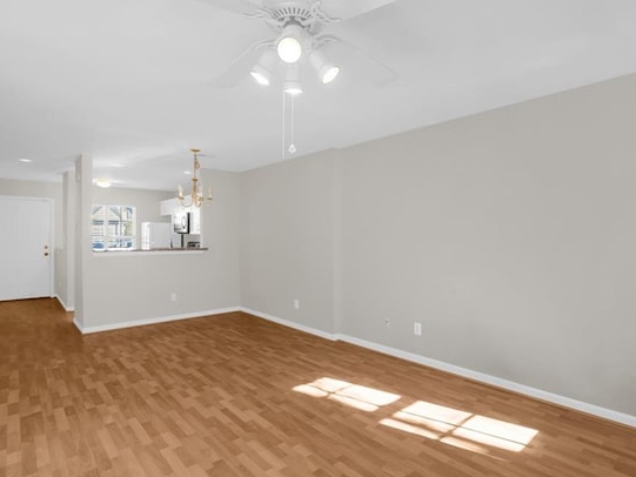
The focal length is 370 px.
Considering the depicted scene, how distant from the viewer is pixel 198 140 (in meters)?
4.34

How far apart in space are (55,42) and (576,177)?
3.53 metres

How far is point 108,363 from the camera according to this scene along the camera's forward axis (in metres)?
3.91

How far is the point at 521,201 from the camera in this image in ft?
9.97

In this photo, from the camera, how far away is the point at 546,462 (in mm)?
2101

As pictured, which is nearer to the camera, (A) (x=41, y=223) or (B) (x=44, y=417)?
(B) (x=44, y=417)

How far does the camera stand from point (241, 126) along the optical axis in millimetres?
3778

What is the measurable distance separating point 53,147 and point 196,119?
241 cm

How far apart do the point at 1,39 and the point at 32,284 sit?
6987 millimetres

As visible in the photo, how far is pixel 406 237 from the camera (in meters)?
3.94

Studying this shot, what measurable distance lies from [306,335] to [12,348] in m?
3.42

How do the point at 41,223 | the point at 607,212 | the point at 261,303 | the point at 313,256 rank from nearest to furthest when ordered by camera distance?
the point at 607,212, the point at 313,256, the point at 261,303, the point at 41,223

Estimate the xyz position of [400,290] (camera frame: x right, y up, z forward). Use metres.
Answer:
(0.90, -0.57, 4.01)

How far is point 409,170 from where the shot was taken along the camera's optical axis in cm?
390

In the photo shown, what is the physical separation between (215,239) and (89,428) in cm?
391

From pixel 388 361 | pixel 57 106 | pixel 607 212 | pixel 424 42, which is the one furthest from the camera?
pixel 388 361

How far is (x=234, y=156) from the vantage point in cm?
524

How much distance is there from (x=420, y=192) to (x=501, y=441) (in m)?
2.32

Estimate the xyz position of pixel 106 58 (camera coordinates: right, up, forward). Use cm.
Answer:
(-129, 110, 233)

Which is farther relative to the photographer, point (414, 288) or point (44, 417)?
point (414, 288)

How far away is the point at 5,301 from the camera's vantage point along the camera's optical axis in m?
7.29

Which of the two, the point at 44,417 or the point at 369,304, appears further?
the point at 369,304

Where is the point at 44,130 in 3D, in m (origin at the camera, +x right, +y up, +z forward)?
(-2.83, 1.11, 3.97)
